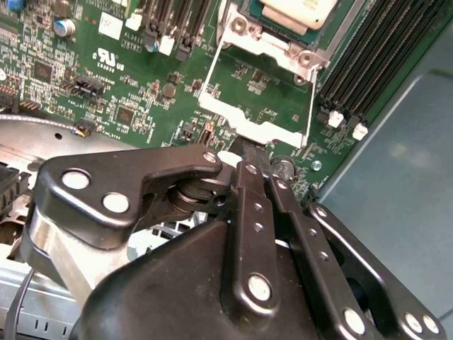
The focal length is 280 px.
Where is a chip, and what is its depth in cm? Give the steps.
Pixel: (43, 72)
Endpoints: (34, 69), (51, 75)
Size in the image = sqrt((51 - 34)^2 + (75 - 69)^2) = 18 px
True size: about 1.1 cm
Depth = focal length * true size / size in the image = 280 * 1.1 / 18 = 17.1 cm
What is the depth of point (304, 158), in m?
0.214
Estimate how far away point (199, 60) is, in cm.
17.9
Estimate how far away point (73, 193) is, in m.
0.064
